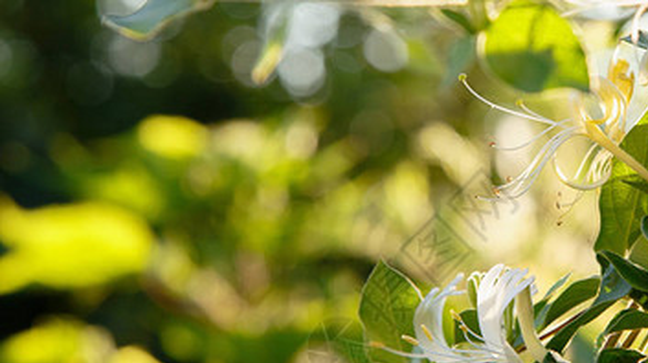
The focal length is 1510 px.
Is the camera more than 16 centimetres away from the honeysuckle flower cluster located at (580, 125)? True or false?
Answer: True.
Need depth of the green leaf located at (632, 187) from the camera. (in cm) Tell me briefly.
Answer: 32.0 centimetres from the camera.
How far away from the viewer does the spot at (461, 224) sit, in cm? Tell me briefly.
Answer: Approximately 35.1 centimetres.
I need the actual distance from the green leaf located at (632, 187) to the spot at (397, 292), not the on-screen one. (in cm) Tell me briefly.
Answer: Looks like 5.5 centimetres.
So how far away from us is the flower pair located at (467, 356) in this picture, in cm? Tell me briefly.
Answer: 31.9 centimetres or so.
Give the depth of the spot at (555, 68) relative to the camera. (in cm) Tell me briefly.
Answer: Roughly 34.8 centimetres from the viewpoint.
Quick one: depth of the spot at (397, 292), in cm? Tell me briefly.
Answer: About 32.7 centimetres from the camera.
